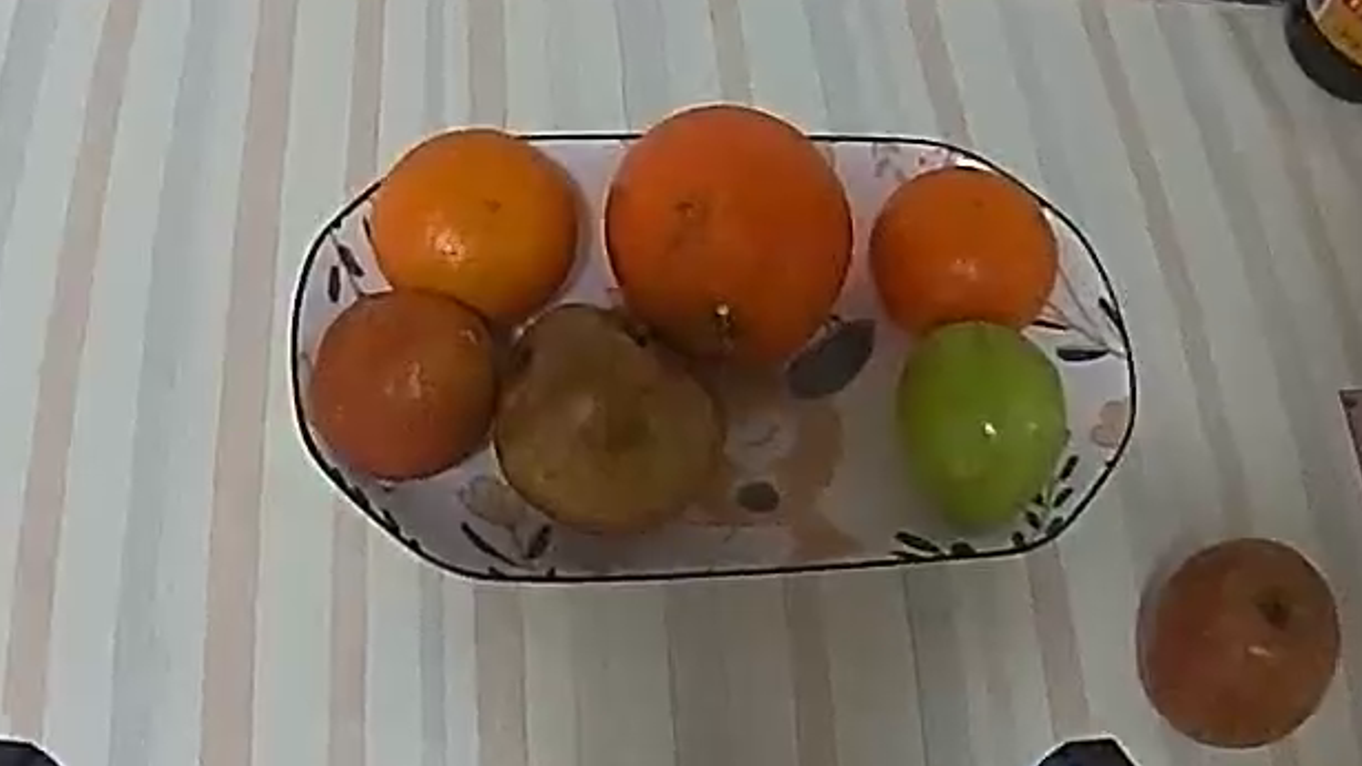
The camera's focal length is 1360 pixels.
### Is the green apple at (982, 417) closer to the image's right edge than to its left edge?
Yes.

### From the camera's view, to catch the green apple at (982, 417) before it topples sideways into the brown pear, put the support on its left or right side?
Left.

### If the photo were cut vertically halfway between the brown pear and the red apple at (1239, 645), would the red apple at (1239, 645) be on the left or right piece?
Right.

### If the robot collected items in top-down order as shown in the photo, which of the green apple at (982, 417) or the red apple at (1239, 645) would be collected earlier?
The green apple.

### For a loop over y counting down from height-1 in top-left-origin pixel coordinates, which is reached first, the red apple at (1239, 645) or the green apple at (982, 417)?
The red apple.

